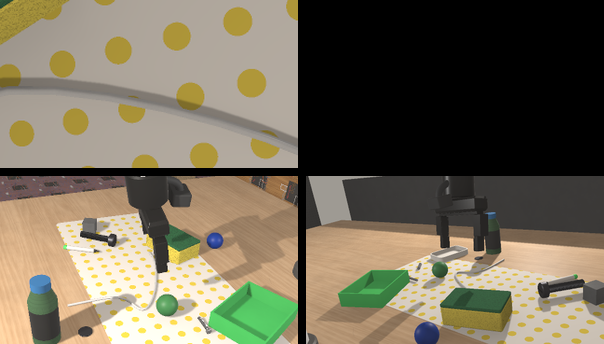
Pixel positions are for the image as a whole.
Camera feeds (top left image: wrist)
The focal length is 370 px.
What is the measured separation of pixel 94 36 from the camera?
7.39 inches

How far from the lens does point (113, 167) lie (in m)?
0.19

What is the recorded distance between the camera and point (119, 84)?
18.6 cm

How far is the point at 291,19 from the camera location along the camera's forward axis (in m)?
0.17

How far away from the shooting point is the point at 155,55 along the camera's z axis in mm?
182

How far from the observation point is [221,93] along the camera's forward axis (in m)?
0.18
